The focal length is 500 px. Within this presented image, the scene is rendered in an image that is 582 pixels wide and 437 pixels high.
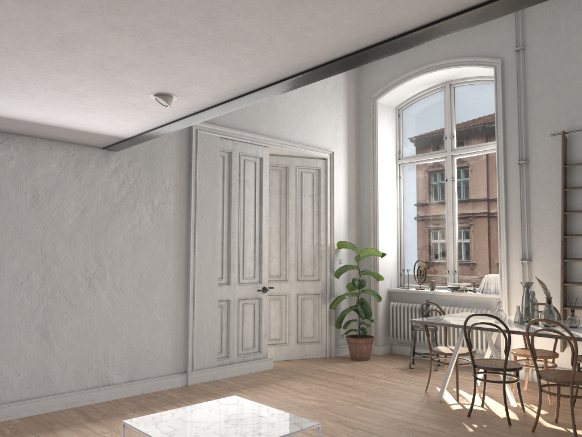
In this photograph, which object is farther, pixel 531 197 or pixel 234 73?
pixel 531 197

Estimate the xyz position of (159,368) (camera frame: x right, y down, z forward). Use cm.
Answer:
(-138, 153, 529)

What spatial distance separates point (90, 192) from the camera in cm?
489

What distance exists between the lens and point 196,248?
568 centimetres

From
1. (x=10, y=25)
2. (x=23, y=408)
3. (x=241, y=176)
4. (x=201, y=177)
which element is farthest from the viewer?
(x=241, y=176)

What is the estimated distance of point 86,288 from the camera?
4814 millimetres

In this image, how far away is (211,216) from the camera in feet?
19.1

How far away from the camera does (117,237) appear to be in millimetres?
5056

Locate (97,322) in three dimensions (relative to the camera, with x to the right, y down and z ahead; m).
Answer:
(-1.87, 0.97, 4.87)

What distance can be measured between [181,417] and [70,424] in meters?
1.63

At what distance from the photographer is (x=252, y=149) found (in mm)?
6338

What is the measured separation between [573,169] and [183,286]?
446 centimetres

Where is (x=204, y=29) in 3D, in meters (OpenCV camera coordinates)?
(-0.41, -0.92, 2.40)

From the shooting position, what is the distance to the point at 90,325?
4.82m

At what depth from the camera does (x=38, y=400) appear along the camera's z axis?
445 cm

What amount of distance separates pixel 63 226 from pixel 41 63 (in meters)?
2.22

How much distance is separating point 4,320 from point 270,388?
2634 mm

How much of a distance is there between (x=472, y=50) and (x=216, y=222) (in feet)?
12.9

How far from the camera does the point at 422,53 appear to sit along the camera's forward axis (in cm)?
701

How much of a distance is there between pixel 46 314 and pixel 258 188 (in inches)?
113

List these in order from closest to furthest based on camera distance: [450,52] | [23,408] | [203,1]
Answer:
[203,1]
[23,408]
[450,52]

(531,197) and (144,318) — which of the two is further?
(531,197)

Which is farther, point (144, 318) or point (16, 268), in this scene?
point (144, 318)
